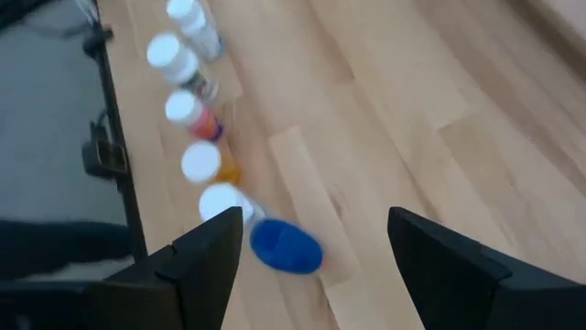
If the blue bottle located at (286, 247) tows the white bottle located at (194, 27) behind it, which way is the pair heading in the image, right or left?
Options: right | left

right

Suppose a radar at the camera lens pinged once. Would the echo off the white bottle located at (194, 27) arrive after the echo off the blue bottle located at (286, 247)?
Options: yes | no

yes

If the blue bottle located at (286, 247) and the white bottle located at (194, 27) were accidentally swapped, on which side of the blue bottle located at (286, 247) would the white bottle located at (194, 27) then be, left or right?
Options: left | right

right

